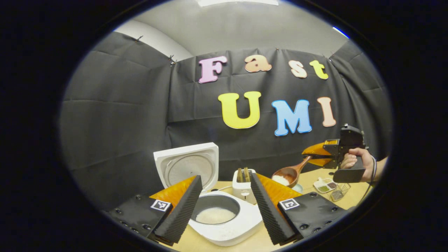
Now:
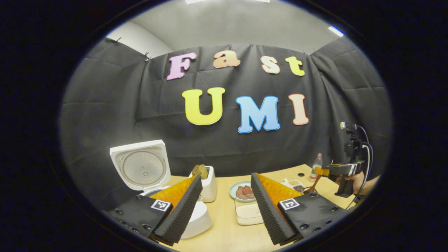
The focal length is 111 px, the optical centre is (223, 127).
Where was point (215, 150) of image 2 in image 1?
[252, 153]
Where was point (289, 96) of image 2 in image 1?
[318, 99]
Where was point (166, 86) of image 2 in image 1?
[199, 89]
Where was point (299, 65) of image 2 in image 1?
[322, 69]
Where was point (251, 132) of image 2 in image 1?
[286, 135]
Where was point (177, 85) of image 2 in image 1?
[211, 88]
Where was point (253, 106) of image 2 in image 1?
[288, 109]
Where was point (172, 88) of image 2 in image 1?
[206, 91]
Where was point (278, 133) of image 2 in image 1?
[310, 135]
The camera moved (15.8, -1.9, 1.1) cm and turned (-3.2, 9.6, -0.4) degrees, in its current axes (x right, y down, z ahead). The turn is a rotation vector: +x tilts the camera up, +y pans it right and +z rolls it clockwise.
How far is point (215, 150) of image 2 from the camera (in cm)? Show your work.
Same point in image 1: (252, 153)
Lens distortion: too large to triangulate
Depth ≈ 89.7 cm
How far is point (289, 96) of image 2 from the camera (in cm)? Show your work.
Same point in image 1: (318, 99)
Lens distortion: too large to triangulate
Depth ≈ 83.3 cm
